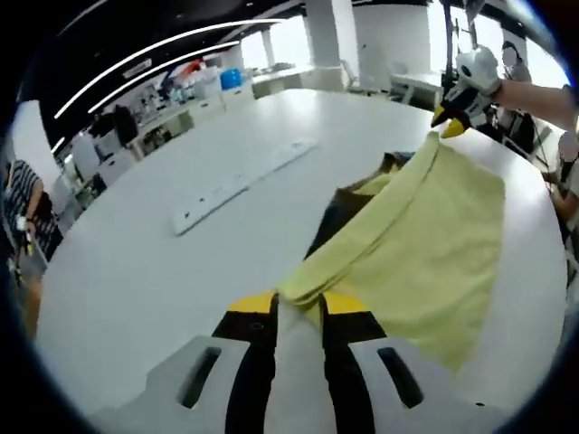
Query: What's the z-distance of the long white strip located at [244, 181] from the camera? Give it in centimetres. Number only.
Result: 29.4
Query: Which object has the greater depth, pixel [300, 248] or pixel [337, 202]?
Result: pixel [337, 202]
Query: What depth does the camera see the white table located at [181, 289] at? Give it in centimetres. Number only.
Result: 17.2
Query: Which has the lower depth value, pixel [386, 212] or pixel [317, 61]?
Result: pixel [386, 212]
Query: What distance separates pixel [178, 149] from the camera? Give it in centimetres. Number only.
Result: 50.9
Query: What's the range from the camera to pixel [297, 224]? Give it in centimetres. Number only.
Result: 21.4
